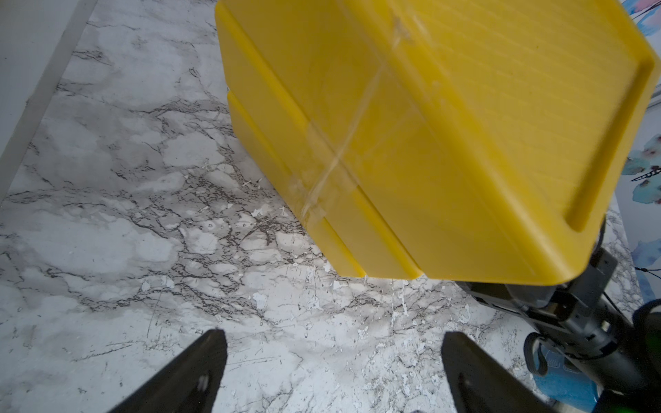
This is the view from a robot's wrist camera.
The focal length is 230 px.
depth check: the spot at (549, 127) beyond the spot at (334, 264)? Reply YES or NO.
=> NO
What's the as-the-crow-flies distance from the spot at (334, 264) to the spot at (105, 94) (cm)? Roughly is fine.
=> 30 cm
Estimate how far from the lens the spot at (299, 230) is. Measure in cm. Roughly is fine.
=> 28 cm
